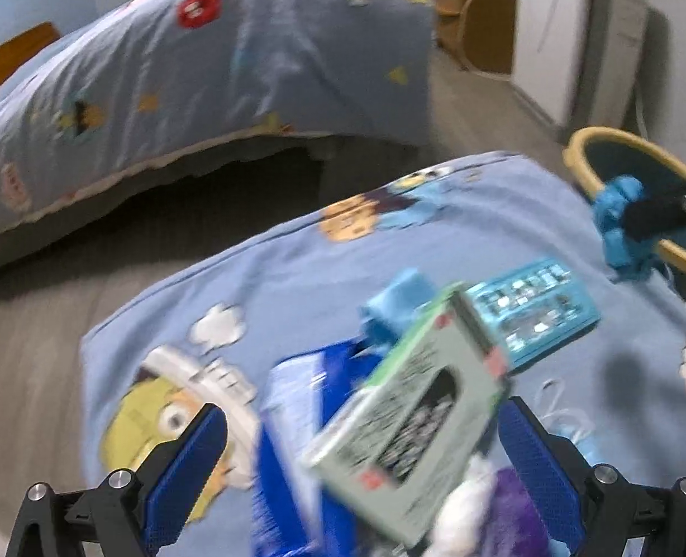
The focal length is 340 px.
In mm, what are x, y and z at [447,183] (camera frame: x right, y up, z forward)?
(98, 92, 309)

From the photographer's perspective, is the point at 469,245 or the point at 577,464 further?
the point at 469,245

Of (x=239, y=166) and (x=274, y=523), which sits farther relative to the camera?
(x=239, y=166)

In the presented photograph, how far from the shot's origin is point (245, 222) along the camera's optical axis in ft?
2.272

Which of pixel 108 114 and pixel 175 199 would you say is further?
pixel 175 199

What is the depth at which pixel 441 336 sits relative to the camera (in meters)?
0.168

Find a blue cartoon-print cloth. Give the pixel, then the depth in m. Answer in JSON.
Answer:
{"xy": [430, 220], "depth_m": 0.293}

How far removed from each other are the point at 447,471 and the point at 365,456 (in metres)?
0.045

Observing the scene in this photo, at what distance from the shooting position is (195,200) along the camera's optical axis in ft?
2.570

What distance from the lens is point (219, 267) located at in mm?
289

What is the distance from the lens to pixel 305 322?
24.9 centimetres

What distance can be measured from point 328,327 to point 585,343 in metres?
0.190

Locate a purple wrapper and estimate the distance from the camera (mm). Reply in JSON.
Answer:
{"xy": [514, 544], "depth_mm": 115}

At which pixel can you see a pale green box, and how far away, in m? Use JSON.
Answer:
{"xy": [408, 427], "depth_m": 0.138}

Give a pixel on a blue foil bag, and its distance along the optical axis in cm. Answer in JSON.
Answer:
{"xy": [296, 477], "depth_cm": 14.5}

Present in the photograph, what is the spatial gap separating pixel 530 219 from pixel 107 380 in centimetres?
39.5

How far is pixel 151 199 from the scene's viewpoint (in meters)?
0.833

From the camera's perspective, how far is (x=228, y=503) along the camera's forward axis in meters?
0.171

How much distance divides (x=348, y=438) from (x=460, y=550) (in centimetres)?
8.5

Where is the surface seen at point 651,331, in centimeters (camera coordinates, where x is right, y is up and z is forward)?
(24.3, -3.5, 18.8)

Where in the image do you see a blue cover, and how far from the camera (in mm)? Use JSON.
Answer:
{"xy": [196, 70], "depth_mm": 439}

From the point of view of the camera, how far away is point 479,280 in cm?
25.0
